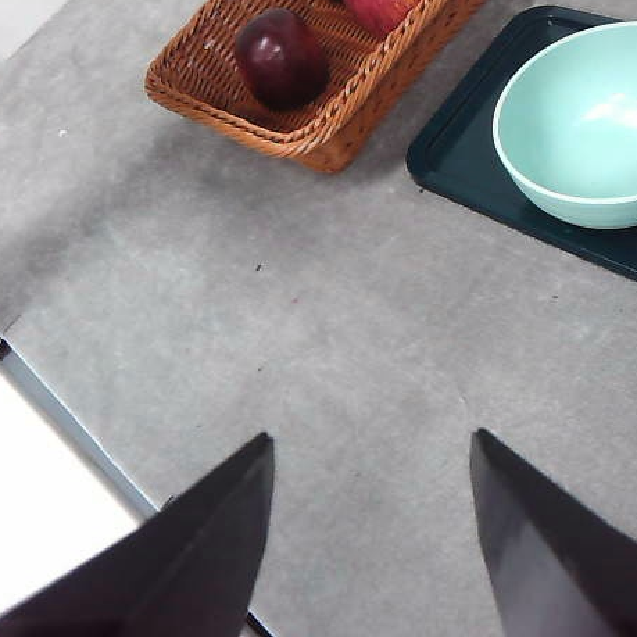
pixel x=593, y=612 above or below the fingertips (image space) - below
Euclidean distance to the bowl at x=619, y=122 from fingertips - 0.319 meters
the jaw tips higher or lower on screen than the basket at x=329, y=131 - lower
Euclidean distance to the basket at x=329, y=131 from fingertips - 0.290 meters
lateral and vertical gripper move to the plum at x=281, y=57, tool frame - left 0.062 meters and up 0.073 meters
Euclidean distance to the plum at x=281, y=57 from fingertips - 0.382 meters
